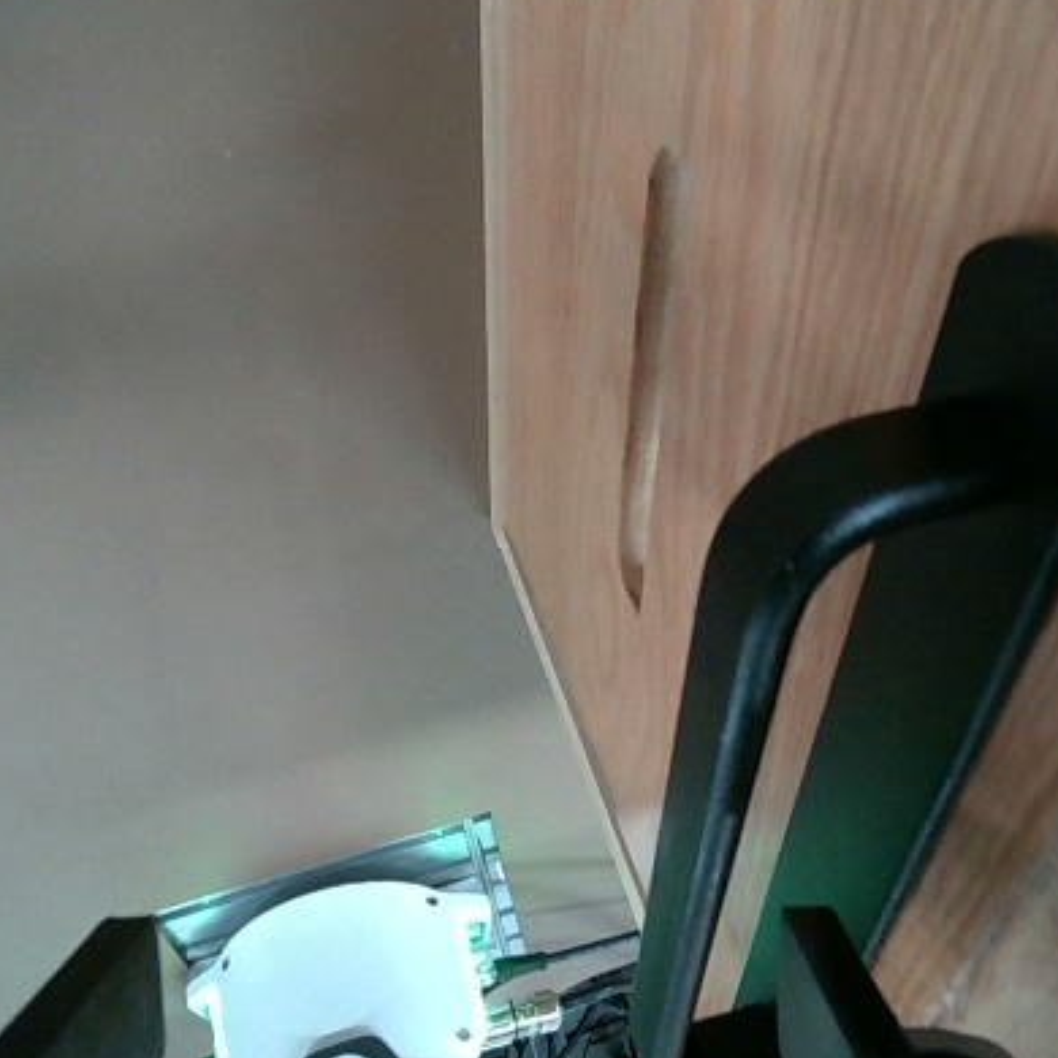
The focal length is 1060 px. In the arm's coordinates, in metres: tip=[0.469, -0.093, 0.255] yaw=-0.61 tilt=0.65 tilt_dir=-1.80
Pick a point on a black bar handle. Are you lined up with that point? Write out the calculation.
Black bar handle: pixel (728, 663)
Where the gripper would land, going straight down: (286, 186)
Offset right in the image ≈ 0.034 m
Offset up in the image ≈ 0.052 m, ignoring height (the point only appears below the landing spot because of the viewpoint)
Image right, in the arm's axes = (cos(yaw), sin(yaw)) = (cos(-0.61), sin(-0.61)) = (0.820, -0.573)
Image up, in the arm's axes = (-sin(yaw), cos(yaw)) = (0.573, 0.820)
Move = offset right × image right + offset up × image up = 0.034 × (0.820, -0.573) + 0.052 × (0.573, 0.820) = (0.058, 0.023) m
Goal = tip + move = (0.469, -0.093) + (0.058, 0.023) = (0.527, -0.070) m
Distance to move = √(0.058² + 0.023²) = 0.062 m
Lined up (within 0.02 m)? 0.062 ≥ 0.02, so no
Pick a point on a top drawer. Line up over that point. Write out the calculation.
Top drawer: pixel (888, 174)
Where the gripper would land, going straight down: (286, 186)
Offset right in the image ≈ 0.070 m
Offset up in the image ≈ 0.089 m
Image right, in the arm's axes = (cos(yaw), sin(yaw)) = (cos(-0.61), sin(-0.61)) = (0.820, -0.573)
Image up, in the arm's axes = (-sin(yaw), cos(yaw)) = (0.573, 0.820)
Move = offset right × image right + offset up × image up = 0.070 × (0.820, -0.573) + 0.089 × (0.573, 0.820) = (0.108, 0.033) m
Goal = tip + move = (0.469, -0.093) + (0.108, 0.033) = (0.577, -0.060) m
Distance to move = √(0.108² + 0.033²) = 0.113 m
Already lined up (within 0.02 m)? 0.113 ≥ 0.02, so no
